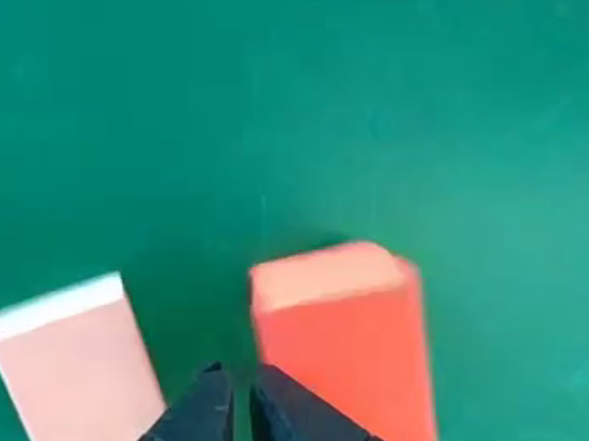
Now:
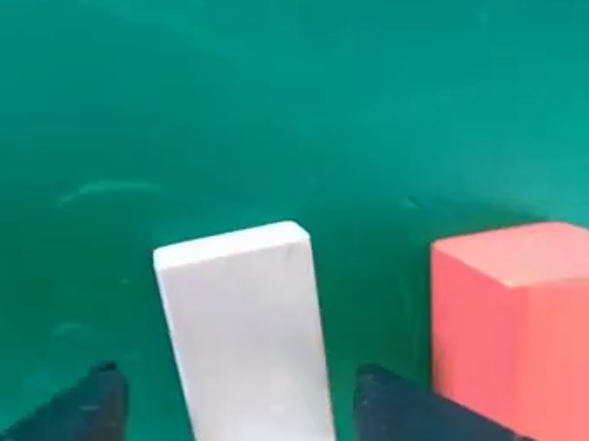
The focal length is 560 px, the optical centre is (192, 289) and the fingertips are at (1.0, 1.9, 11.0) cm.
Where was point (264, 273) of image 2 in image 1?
[83, 332]
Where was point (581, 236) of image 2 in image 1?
[358, 257]
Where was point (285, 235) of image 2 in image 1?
[100, 296]
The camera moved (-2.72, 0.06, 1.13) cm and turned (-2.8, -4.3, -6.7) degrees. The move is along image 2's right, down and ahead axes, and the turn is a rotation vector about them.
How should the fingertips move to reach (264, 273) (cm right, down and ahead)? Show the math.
In image 1: (83, 332)
Lens distortion: small
With the camera's turn undone = (83, 332) rotated by (2.8, 4.3, 6.7) degrees = (124, 294)
Shift in x = 124 - 264 = -140 px
Pixels from centre = 124 - 192 = -68 px
Depth = (focal length · move right - pixels from centre · move ahead) / shift = (560 · (-2.72) - (-68) · 1.13) / (-140) = (-1523.2 - (-76.84)) / (-140) = -1446.36 / (-140) = 10.3 cm
Right of the camera = (x - centre x) · depth / focal length = (264 - 192) · 10.3 / 560 = 1.3 cm
Down from the camera = (y - centre y) · depth / focal length = (273 - 289) · 10.3 / 560 = -0.3 cm
From the fingertips = (right, down, depth) - fingertips = (1.3, -0.3, 10.3) - (1.0, 1.9, 11.0) = (0.3, -2.2, -0.7) cm
Between the fingers? no
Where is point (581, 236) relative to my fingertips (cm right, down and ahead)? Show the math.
In image 1: (358, 257)
Lens distortion: small
With the camera's turn undone = (358, 257) rotated by (2.8, 4.3, 6.7) degrees = (410, 251)
Shift in x = 410 - 581 = -171 px
Pixels from centre = 410 - 192 = 218 px
Depth = (focal length · move right - pixels from centre · move ahead) / shift = (560 · (-2.72) - 218 · 1.13) / (-171) = (-1523.2 - 246.34) / (-171) = -1769.54 / (-171) = 10.3 cm
Right of the camera = (x - centre x) · depth / focal length = (581 - 192) · 10.3 / 560 = 7.2 cm
Down from the camera = (y - centre y) · depth / focal length = (236 - 289) · 10.3 / 560 = -1.0 cm
From the fingertips = (right, down, depth) - fingertips = (7.2, -1.0, 10.3) - (1.0, 1.9, 11.0) = (6.2, -2.9, -0.7) cm
Between the fingers? no
